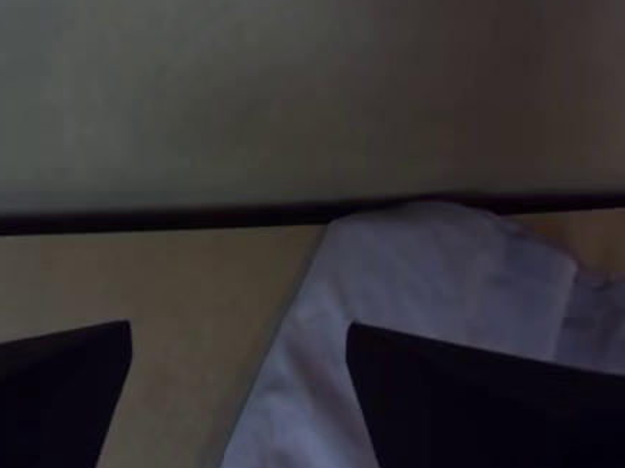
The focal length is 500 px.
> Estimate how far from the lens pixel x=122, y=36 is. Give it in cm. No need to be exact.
14
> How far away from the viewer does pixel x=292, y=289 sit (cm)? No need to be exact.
23
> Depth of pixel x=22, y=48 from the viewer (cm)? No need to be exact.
13
